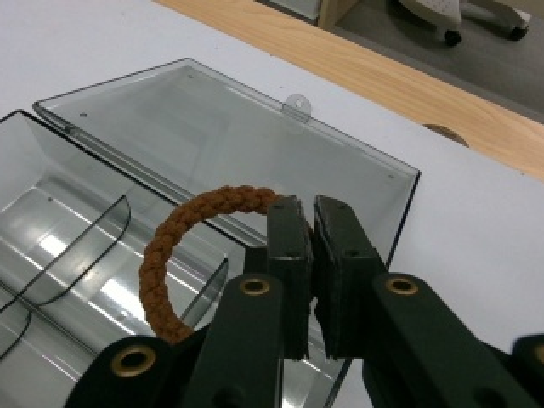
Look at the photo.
<question>Depth check: which is nearer the camera, the spot at pixel column 488, row 96 or the spot at pixel column 2, row 347? Reply in plain English.</question>
<answer>The spot at pixel column 2, row 347 is nearer the lens.</answer>
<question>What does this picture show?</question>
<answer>A black gripper is at a brown braided ring above an open, clear plastic box with compartments on a white surface.</answer>
<question>How far away from the viewer does the lid at pixel column 213, row 128 sit? A rough figure will do. Reply in plain English.</question>
<answer>Roughly 24 centimeters from the viewpoint.</answer>
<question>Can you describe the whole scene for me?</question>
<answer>An open transparent box with dividers sits on a white surface, with a brown braided loop over it and a black two-fingered gripper reaching in from the bottom. Beyond the white surface is a strip of light wood, and the wheeled base of a chair stands on a grey floor in the top right.</answer>
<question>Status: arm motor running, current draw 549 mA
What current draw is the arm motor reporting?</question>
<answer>549 mA</answer>
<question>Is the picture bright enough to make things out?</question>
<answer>Yes, it's lit well enough.</answer>
<question>Depth estimate for the spot at pixel column 521, row 167, please. A rough figure will do. Reply in plain English.</question>
<answer>The spot at pixel column 521, row 167 sits about 28 centimeters away.</answer>
<question>Range to the spot at pixel column 514, row 233? A rough figure will do. Reply in plain English.</question>
<answer>The spot at pixel column 514, row 233 sits about 22 centimeters away.</answer>
